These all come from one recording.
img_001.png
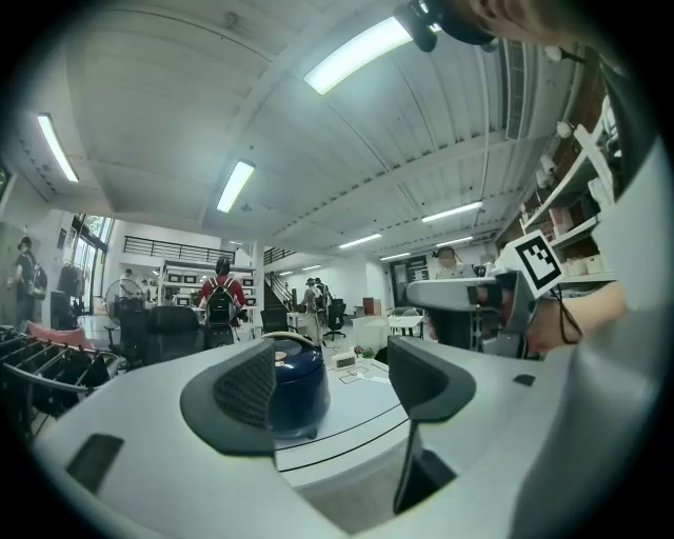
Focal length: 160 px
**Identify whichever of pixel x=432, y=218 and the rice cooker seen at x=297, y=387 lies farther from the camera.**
pixel x=432, y=218

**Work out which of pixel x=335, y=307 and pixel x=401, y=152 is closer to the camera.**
pixel x=401, y=152

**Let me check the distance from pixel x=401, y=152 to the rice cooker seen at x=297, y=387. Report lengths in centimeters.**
248 cm

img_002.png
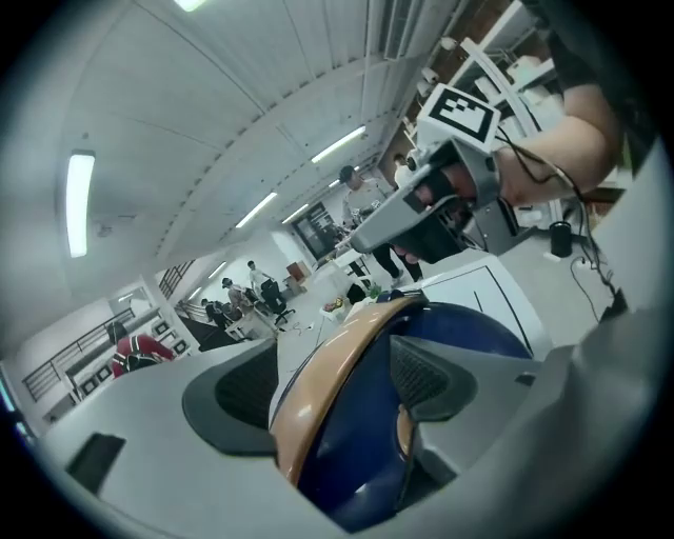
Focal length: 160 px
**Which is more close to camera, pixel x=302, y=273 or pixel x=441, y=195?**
pixel x=441, y=195

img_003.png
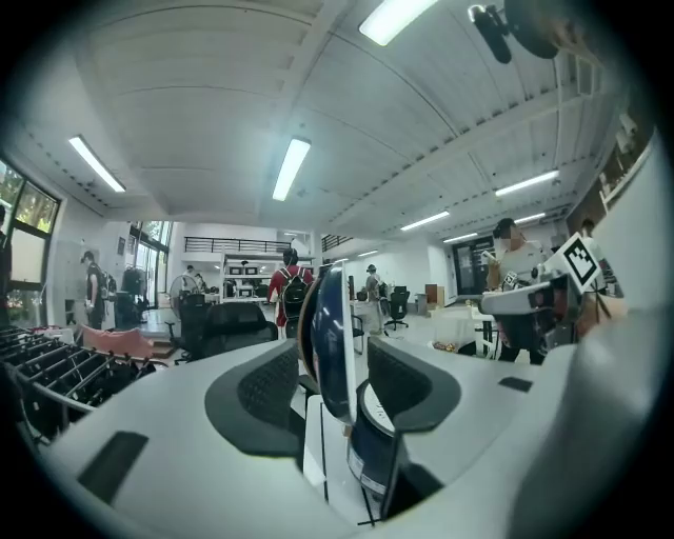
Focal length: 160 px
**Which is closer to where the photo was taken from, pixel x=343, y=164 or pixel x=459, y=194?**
pixel x=343, y=164

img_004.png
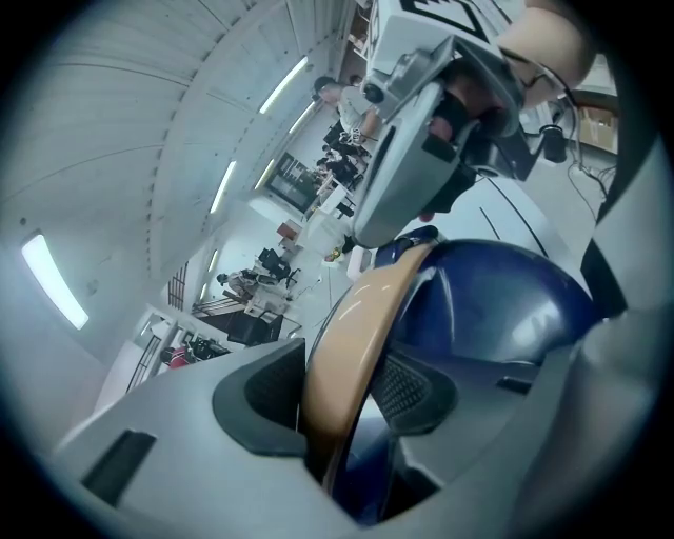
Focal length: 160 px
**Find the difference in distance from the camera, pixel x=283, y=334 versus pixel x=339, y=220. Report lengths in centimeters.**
117 cm

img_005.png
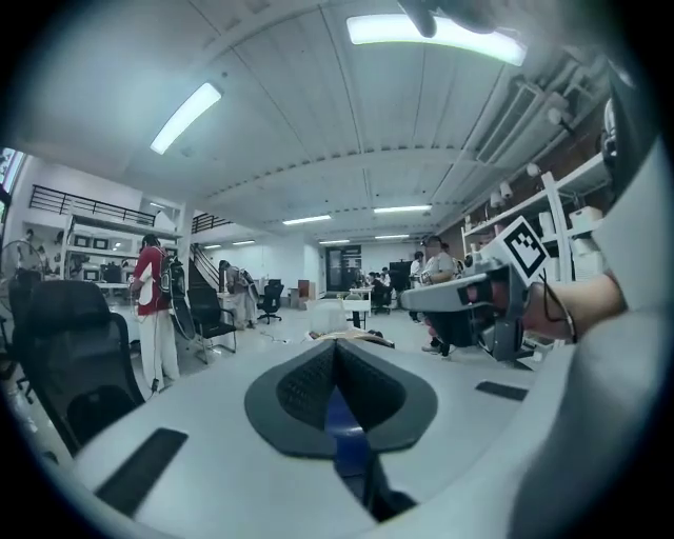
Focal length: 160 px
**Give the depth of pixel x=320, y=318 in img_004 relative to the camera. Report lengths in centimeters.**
216 cm

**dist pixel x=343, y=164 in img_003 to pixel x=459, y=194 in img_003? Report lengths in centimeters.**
261 cm

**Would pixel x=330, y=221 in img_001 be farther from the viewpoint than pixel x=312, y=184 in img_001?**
yes

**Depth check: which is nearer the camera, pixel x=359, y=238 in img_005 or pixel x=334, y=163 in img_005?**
pixel x=334, y=163 in img_005

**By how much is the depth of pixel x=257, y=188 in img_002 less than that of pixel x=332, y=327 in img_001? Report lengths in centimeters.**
79 cm

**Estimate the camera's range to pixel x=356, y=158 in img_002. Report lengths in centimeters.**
473 cm

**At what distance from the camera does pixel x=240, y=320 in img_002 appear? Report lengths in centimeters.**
288 cm

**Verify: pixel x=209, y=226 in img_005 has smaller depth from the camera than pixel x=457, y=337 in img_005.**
no

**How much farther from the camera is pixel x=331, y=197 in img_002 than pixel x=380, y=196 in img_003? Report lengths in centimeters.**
226 cm

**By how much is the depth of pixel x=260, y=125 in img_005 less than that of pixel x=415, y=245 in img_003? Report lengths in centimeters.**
352 cm

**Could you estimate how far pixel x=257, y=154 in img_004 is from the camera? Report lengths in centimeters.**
387 cm

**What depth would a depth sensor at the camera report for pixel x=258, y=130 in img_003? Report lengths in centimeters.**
131 cm

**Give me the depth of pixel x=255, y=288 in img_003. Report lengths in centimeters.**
284 cm

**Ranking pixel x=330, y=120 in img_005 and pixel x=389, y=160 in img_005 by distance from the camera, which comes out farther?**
pixel x=389, y=160 in img_005

